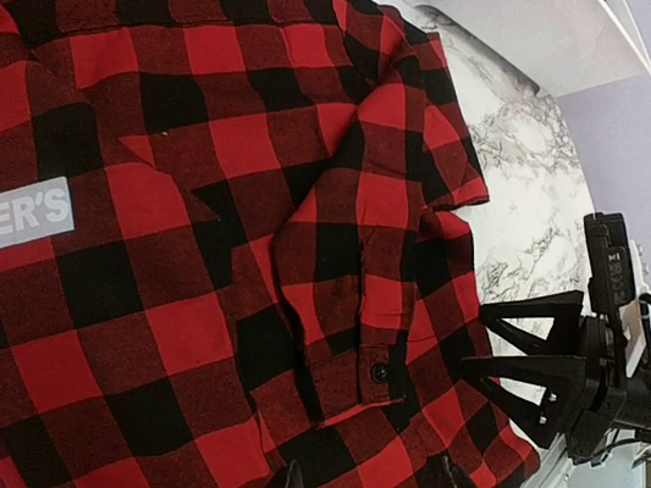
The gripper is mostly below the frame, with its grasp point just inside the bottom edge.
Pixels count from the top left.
Q1. Quick one: gripper-relative move to the white label located at 34,212, all three components?
A1. 16.4 cm to the left, then 4.8 cm up, then 9.0 cm forward.

Q2. How far left or right of the fingertips is the check fabric located at 254,304?
A2. 6.7 cm to the left.

Q3. Compute the distance along the gripper's forward axis from the finger tips to the check fabric located at 254,304.
A3. 14.2 cm.

